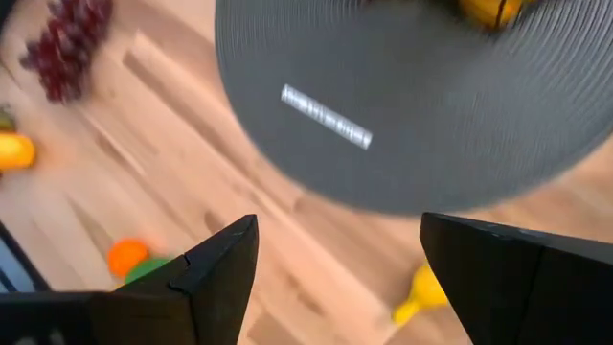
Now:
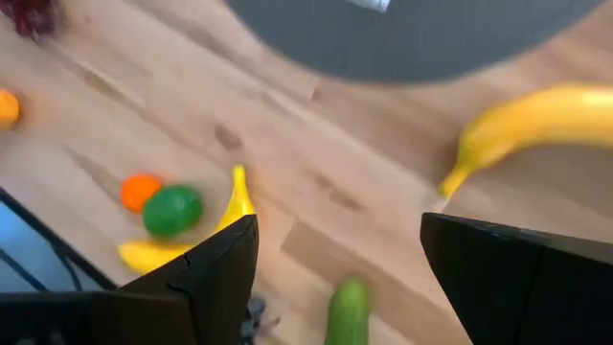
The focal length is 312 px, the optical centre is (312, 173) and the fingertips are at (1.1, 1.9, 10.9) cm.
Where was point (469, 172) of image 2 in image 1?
[420, 307]
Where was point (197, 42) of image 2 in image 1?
[202, 135]
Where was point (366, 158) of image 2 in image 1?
[334, 270]
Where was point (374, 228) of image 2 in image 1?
[332, 335]
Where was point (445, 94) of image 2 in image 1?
[409, 229]
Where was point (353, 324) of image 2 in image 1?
out of view
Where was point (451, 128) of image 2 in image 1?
[409, 259]
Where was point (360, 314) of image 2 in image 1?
out of view
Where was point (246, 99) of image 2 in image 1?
[236, 194]
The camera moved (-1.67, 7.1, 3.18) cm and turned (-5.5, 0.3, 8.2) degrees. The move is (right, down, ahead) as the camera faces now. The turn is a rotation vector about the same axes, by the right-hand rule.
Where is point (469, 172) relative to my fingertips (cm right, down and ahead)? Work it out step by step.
Same point in image 1: (420, 307)
Lens distortion: small
Without the rotation = (420, 307) rotated by (5.5, -0.3, -8.2) degrees = (430, 257)
Parallax in y = 257 - 172 = 85 px
Pixels from centre = 257 - 173 = 84 px
Depth = (focal length * move down - pixels from centre * move ahead) / parallax = (312 * 7.1 - 84 * 3.18) / 85 = (2215.2 - 267.12) / 85 = 1948.08 / 85 = 22.9 cm
Right of the camera = (x - centre x) * depth / focal length = (469 - 312) * 22.9 / 312 = 11.5 cm
Down from the camera = (y - centre y) * depth / focal length = (172 - 173) * 22.9 / 312 = -0.1 cm
Offset = (right, down, depth) - fingertips = (11.5, -0.1, 22.9) - (1.1, 1.9, 10.9) = (10.4, -2.0, 12.0) cm
Between the fingers? no
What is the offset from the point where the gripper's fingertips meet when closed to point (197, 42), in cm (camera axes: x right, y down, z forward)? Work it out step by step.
Same point in image 1: (202, 135)
Lens distortion: small
Without the rotation = (202, 135) rotated by (5.5, -0.3, -8.2) degrees = (192, 121)
Parallax in y = 121 - 42 = 79 px
Pixels from centre = 121 - 173 = -52 px
Depth = (focal length * move down - pixels from centre * move ahead) / parallax = (312 * 7.1 - (-52) * 3.18) / 79 = (2215.2 - (-165.36)) / 79 = 2380.56 / 79 = 30.1 cm
Right of the camera = (x - centre x) * depth / focal length = (197 - 312) * 30.1 / 312 = -11.1 cm
Down from the camera = (y - centre y) * depth / focal length = (42 - 173) * 30.1 / 312 = -12.6 cm
Offset = (right, down, depth) - fingertips = (-11.1, -12.6, 30.1) - (1.1, 1.9, 10.9) = (-12.2, -14.5, 19.2) cm
Between the fingers? no
